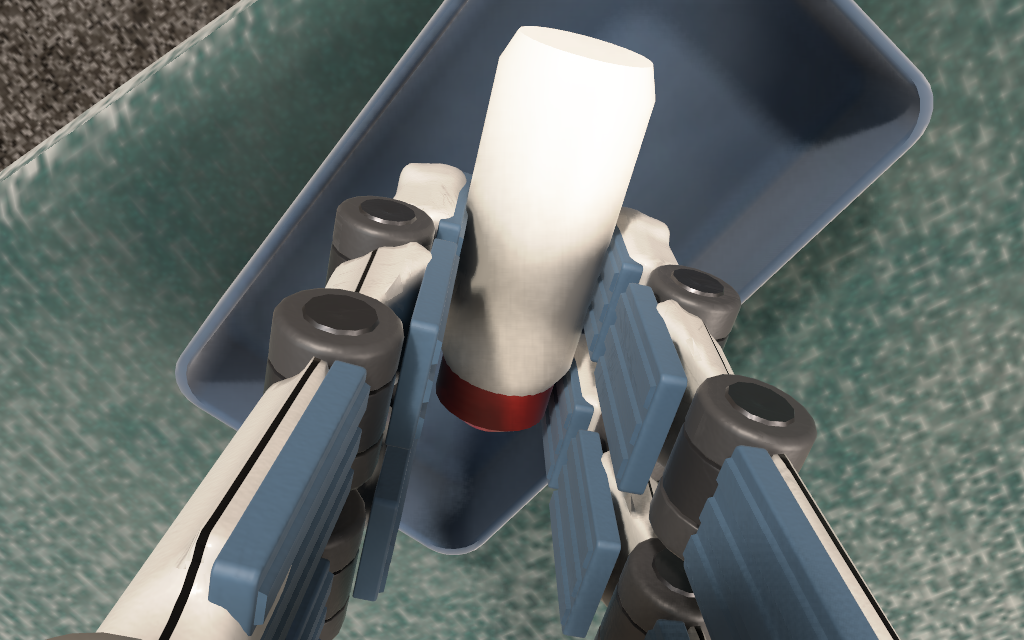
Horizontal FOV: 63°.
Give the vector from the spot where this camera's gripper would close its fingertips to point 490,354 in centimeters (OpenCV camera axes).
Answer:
(-0.3, 0.1, -0.5)

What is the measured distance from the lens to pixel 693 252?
0.212 metres

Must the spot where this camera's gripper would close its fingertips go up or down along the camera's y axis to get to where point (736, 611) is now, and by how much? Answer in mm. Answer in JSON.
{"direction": "down", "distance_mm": 26}

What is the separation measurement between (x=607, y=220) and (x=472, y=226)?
0.074 ft

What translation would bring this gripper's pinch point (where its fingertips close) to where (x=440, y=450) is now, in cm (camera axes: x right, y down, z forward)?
(-2.0, 3.3, 9.5)

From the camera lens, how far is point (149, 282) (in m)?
0.221

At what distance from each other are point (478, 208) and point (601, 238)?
2.1 centimetres

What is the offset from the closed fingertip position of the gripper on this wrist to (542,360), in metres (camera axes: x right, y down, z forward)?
(0.006, 0.002, -0.003)

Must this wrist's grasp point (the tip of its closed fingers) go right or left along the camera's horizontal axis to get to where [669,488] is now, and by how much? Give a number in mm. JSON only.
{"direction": "right", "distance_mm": 20}

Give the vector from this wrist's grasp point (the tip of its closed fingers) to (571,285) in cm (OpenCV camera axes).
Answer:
(1.1, -1.1, -0.9)

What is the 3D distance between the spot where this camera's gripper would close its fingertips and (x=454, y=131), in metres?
0.073

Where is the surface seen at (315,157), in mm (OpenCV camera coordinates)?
(-49, -40, 205)

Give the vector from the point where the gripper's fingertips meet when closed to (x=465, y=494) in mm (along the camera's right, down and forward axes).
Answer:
(-13, 45, 89)

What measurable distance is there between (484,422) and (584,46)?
68 mm

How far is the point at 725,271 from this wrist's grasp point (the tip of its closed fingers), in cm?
7.1

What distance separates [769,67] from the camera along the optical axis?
7.60 inches

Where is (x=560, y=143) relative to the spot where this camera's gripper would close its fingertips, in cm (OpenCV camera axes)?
(0.8, -3.2, -2.3)

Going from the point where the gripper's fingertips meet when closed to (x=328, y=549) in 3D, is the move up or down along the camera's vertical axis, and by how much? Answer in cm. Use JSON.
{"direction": "down", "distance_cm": 2.3}

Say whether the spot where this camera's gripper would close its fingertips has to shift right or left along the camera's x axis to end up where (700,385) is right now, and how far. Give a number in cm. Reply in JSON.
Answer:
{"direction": "right", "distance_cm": 2.4}

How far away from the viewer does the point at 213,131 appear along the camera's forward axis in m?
0.202
